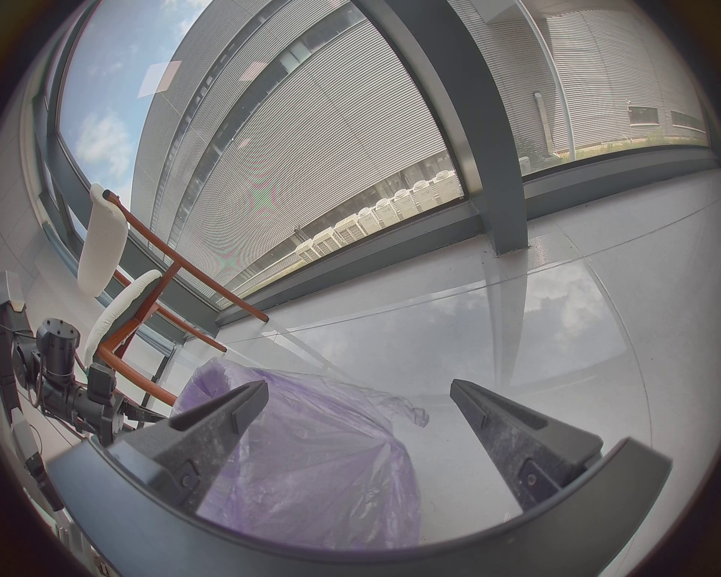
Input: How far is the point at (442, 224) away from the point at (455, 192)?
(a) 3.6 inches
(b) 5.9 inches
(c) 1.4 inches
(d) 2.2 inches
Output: a
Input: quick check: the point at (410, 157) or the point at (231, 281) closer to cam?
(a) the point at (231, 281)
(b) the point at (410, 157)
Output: b
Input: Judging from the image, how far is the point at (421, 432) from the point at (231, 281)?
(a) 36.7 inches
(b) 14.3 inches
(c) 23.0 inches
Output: a
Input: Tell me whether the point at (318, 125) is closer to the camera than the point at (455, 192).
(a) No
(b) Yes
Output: b
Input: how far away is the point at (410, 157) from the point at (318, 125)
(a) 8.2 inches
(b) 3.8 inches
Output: a
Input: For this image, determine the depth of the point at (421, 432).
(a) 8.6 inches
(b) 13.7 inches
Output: a
